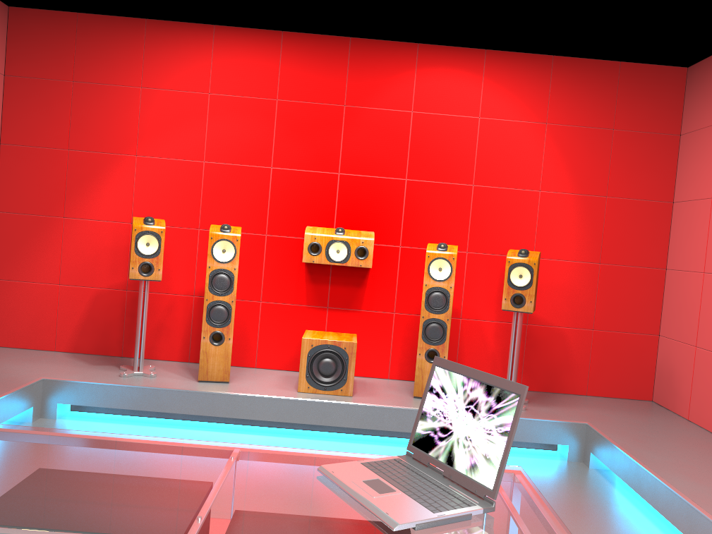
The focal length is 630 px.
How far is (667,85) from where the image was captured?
182 inches

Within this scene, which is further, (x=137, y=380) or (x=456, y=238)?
(x=456, y=238)

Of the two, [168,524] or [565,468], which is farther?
[565,468]

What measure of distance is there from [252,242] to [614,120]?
9.27 feet

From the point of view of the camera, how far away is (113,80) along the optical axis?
15.0ft

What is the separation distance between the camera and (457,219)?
4649 millimetres

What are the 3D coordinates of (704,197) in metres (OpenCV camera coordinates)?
(2.37, -0.47, 4.25)

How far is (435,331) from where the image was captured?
4144 mm

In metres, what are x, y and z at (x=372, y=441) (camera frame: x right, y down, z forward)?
(0.11, 1.11, 3.99)

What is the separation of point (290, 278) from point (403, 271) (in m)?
0.85

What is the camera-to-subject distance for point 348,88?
15.1ft

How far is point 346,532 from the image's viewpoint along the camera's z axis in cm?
124

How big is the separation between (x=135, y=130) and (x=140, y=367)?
68.2 inches

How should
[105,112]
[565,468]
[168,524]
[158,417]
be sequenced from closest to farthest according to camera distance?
[168,524] → [565,468] → [158,417] → [105,112]

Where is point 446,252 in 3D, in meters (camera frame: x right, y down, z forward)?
(0.60, -0.10, 4.14)

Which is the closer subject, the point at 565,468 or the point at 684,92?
the point at 565,468

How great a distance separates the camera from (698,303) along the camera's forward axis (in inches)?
166

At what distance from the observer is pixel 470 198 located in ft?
15.2

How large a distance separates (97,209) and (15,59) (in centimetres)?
124

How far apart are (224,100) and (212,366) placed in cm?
194

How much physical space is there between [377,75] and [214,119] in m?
1.24

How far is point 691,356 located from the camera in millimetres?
4250

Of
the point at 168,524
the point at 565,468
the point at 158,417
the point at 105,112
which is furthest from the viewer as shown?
the point at 105,112
